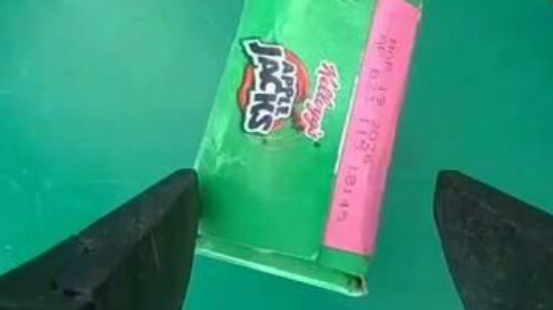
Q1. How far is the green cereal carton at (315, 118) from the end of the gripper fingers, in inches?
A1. 0.6

